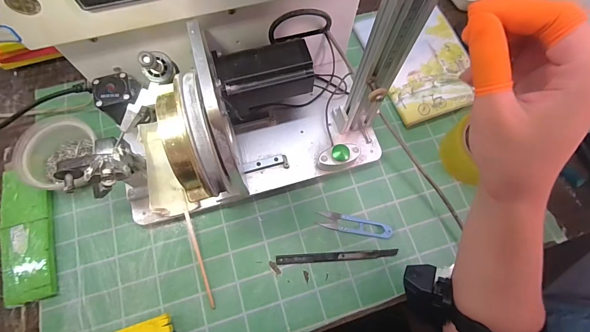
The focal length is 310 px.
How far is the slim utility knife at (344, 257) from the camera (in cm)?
41.3
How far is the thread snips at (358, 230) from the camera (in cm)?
42.5
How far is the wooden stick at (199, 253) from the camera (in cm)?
40.0
